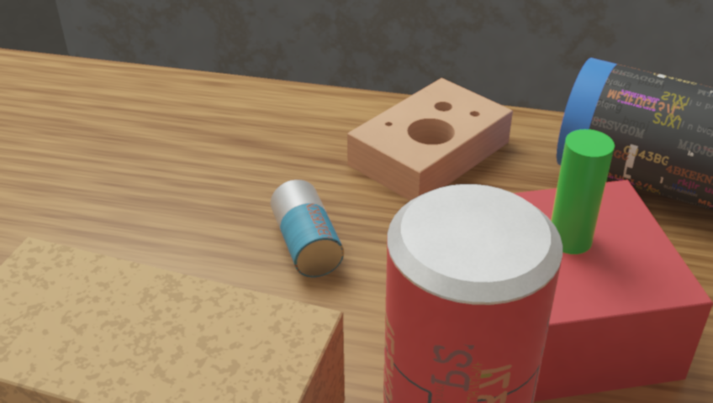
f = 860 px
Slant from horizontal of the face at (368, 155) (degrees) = 90
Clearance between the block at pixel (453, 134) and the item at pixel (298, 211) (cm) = 4.4
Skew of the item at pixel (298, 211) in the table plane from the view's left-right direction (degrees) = 72
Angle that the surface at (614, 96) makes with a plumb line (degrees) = 57
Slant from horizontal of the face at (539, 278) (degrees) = 45
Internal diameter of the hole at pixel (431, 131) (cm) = 2.8
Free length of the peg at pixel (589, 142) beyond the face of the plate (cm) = 5.3
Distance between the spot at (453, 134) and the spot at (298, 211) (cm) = 11.6
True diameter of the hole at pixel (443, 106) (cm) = 1.1
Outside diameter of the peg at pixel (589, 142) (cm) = 1.9
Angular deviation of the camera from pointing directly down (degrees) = 51
